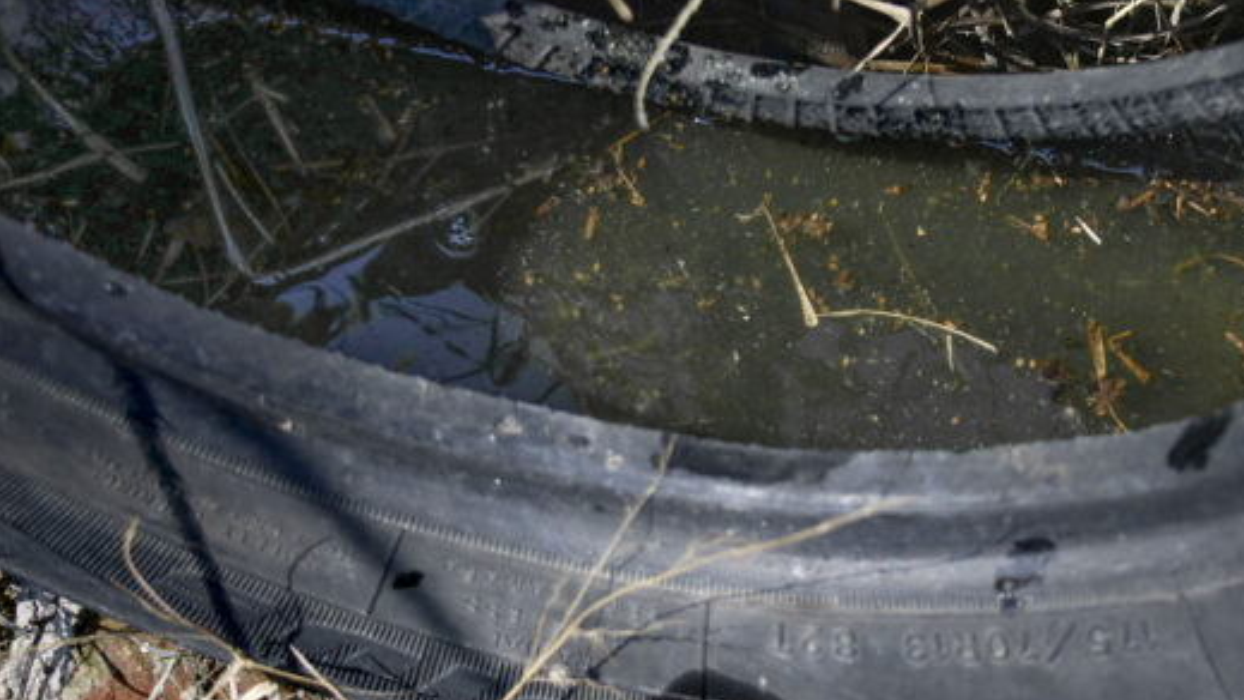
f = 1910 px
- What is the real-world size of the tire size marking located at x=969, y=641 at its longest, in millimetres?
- 77mm
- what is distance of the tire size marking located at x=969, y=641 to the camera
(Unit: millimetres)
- 377mm
